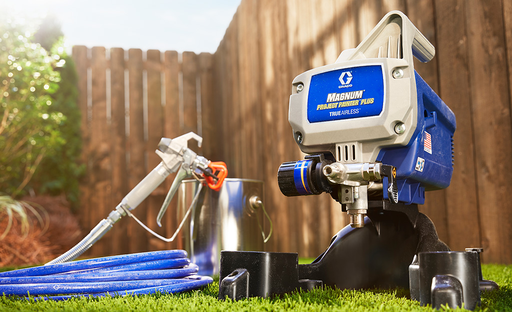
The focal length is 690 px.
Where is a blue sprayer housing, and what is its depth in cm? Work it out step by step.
Pixel: (416, 150)
Endpoints: (409, 203), (436, 95)
Size in the image = sqrt((436 - 409)**2 + (203 - 95)**2) = 111 px
Physical size ~ 17.4 cm
Distance = focal length * physical size / size in the image = 690 * 17.4 / 111 = 108.2 cm
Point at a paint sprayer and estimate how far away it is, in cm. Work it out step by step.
Pixel: (368, 179)
Endpoints: (358, 287), (389, 13)
Size in the image = sqrt((389 - 358)**2 + (287 - 13)**2) = 276 px
Physical size ~ 40.6 cm
Distance = focal length * physical size / size in the image = 690 * 40.6 / 276 = 101.5 cm
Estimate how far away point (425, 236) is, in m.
1.050
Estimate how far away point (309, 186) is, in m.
0.980
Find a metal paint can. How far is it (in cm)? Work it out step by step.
Pixel: (222, 220)
Endpoints: (186, 250), (262, 185)
Size in the image = sqrt((262 - 186)**2 + (250 - 185)**2) = 100 px
Physical size ~ 20.3 cm
Distance = focal length * physical size / size in the image = 690 * 20.3 / 100 = 140.1 cm
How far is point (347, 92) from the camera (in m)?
1.003
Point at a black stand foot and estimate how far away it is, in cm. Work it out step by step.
Pixel: (360, 262)
Endpoints: (221, 270), (477, 254)
Size in the image = sqrt((477 - 221)**2 + (270 - 254)**2) = 256 px
Physical size ~ 40.6 cm
Distance = focal length * physical size / size in the image = 690 * 40.6 / 256 = 109.4 cm
